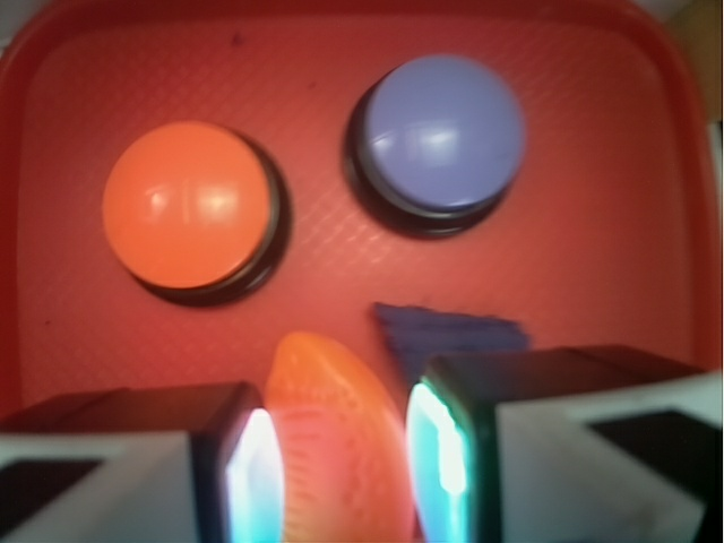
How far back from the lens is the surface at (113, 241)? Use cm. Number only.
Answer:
15.1
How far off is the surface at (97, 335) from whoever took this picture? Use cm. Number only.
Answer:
18.1
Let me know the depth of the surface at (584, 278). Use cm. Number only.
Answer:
19.7
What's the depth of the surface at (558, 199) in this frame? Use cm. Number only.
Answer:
19.8
